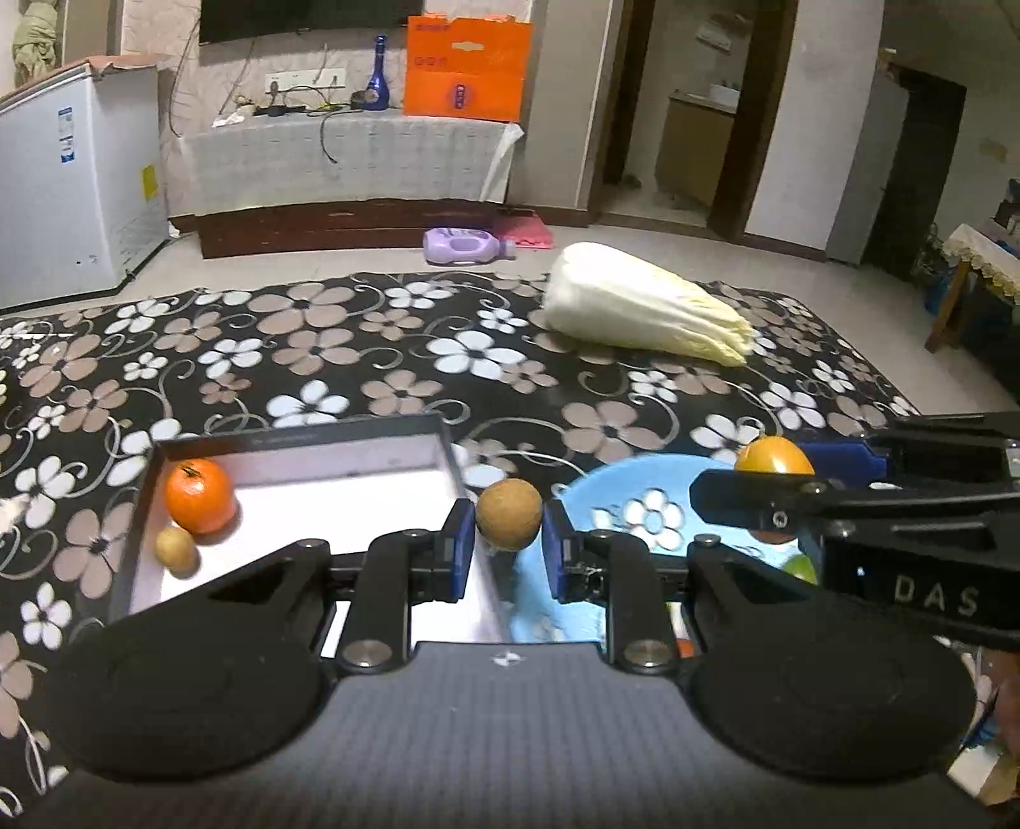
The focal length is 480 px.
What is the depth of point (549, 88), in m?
1.742
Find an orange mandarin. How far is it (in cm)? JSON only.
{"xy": [199, 496], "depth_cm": 20.9}
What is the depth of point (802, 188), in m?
2.299
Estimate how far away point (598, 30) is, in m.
1.582
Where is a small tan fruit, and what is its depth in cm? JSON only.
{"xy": [177, 550], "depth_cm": 19.3}
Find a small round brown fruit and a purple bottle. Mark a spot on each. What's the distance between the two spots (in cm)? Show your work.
Small round brown fruit: at (509, 515), depth ~ 14.9 cm
Purple bottle: at (466, 246), depth ~ 160.0 cm
Offset across the image ~ 59.3 cm
Depth offset = 160.0 - 14.9 = 145.1 cm
Distance = sqrt(offset across the image**2 + depth offset**2) = sqrt(59.3**2 + 145.1**2) = 156.7 cm
